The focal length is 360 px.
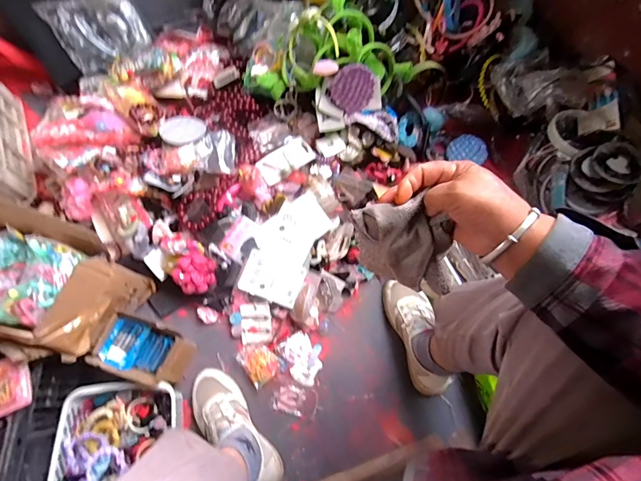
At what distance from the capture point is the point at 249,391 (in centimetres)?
74.6

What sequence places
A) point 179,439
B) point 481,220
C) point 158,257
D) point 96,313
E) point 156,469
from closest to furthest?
point 481,220
point 156,469
point 179,439
point 96,313
point 158,257

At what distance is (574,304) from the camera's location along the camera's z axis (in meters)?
0.289

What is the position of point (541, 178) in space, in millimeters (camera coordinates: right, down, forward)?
(484, -135, 798)

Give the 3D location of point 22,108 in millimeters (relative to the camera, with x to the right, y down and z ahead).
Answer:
(-785, -349, 961)

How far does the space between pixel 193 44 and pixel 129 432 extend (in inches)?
36.97

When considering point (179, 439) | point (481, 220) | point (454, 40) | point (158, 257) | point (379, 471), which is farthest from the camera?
point (454, 40)

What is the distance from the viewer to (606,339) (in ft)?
0.943

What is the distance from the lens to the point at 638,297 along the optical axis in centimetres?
27.0

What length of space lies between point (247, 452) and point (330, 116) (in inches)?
26.82

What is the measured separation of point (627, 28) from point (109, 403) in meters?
1.360

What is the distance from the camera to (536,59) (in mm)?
899

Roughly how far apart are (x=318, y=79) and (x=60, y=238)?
0.589 m

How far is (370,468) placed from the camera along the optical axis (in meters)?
0.672

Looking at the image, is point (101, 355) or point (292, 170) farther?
point (292, 170)

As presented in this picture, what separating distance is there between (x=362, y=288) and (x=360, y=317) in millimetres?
65

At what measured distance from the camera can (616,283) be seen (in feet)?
0.917

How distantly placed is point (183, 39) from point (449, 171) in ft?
3.063

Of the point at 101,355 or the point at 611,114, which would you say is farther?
the point at 611,114

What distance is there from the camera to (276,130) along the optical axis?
2.907ft

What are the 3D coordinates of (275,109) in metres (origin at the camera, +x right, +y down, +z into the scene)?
(-0.107, -0.313, 0.876)

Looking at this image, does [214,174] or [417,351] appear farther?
[214,174]

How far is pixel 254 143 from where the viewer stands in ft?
2.832
